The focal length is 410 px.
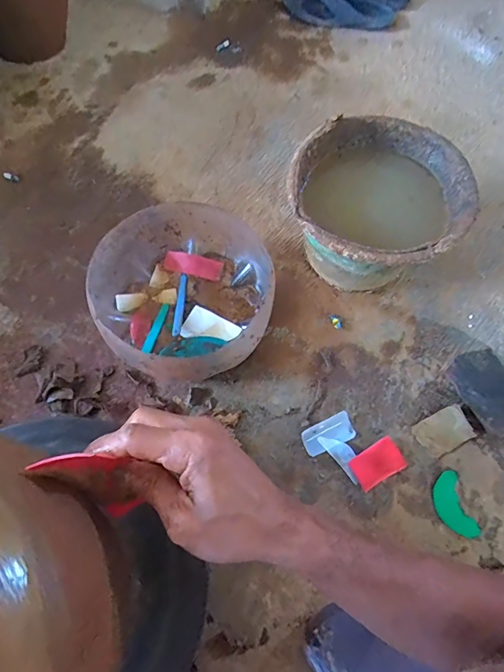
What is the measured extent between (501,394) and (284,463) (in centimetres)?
30.6

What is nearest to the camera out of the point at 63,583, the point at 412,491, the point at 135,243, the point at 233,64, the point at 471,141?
the point at 63,583

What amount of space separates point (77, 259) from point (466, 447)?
2.173 feet

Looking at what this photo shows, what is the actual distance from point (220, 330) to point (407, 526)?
0.370 metres

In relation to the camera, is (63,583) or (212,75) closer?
(63,583)

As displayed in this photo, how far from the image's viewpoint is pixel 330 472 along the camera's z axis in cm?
56.8

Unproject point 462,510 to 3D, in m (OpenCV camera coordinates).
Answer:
(0.281, 0.234, 0.554)

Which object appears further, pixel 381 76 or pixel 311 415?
pixel 381 76

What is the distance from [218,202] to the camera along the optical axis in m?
0.758

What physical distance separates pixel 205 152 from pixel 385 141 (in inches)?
13.44

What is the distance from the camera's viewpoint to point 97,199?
0.729 metres

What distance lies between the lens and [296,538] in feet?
0.905

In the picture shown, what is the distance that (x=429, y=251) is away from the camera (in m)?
0.518

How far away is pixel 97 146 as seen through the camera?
789 mm

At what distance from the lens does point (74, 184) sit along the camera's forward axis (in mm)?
740

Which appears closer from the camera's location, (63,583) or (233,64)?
(63,583)

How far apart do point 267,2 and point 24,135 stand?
0.673 meters

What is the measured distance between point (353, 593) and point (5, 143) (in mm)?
911

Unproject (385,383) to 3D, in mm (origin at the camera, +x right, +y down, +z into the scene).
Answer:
(201, 71, 622)

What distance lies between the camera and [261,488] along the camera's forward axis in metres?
0.281

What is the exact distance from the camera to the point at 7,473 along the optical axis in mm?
247

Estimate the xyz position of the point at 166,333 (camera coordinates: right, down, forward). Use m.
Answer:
(-0.129, -0.004, 0.625)

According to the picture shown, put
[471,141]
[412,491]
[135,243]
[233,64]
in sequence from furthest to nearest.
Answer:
[233,64] > [471,141] > [135,243] > [412,491]
